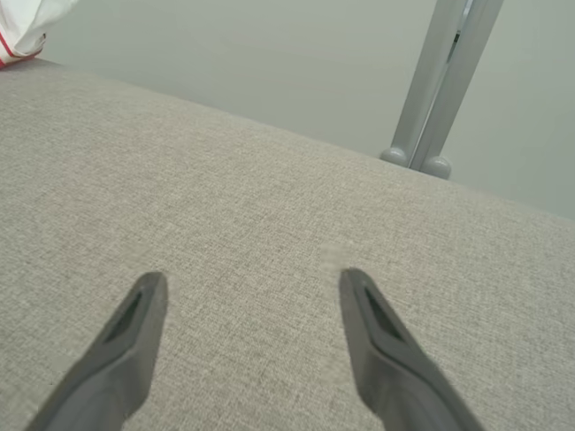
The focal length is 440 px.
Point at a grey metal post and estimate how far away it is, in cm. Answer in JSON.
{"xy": [448, 47], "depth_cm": 48.7}
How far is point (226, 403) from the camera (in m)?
0.154
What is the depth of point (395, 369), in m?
0.080
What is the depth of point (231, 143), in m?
0.312
